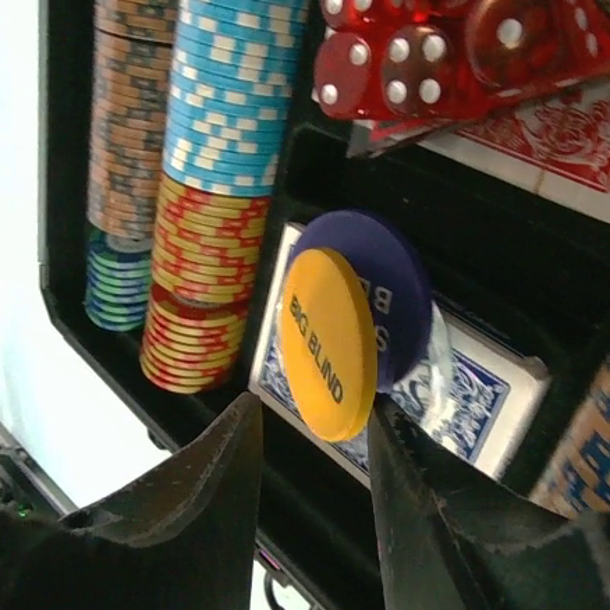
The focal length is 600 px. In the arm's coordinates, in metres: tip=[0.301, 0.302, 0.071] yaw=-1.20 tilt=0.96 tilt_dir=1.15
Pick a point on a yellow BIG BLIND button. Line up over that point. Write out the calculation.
Yellow BIG BLIND button: pixel (326, 319)
Where the gripper would land: (315, 405)
Offset right in the picture ~ 0.002 m
Offset up in the picture ~ 0.023 m
Picture right, in the arm's axes = (cos(yaw), sin(yaw)) = (cos(-1.20), sin(-1.20)) = (0.362, -0.932)
Picture up, in the arm's axes = (-sin(yaw), cos(yaw)) = (0.932, 0.362)
Move = offset right * picture right + offset up * picture up = 0.002 * (0.362, -0.932) + 0.023 * (0.932, 0.362) = (0.022, 0.006) m
Goal = tip + move = (0.301, 0.302) + (0.022, 0.006) = (0.323, 0.308) m
Distance to move = sqrt(0.022**2 + 0.006**2) = 0.023 m
Lined up before the move (within 0.02 m)? 0.023 >= 0.02, so no
